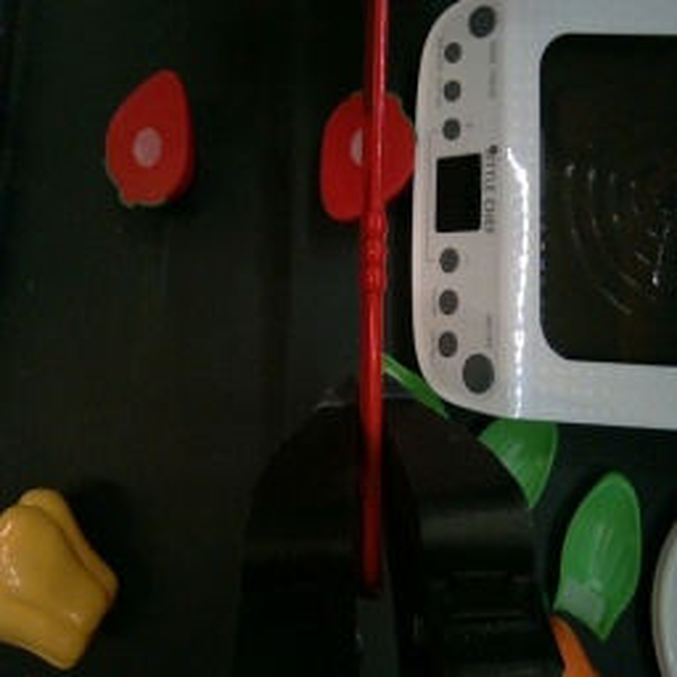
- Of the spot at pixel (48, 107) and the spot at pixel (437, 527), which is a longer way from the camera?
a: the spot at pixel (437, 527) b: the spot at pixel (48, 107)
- b
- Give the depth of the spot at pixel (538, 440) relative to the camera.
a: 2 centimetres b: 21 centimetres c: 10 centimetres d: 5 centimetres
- b
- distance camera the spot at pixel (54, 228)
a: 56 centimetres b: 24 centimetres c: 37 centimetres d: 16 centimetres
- b
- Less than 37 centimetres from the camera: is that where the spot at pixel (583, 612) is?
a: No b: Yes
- b
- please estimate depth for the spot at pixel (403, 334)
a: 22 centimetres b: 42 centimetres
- a
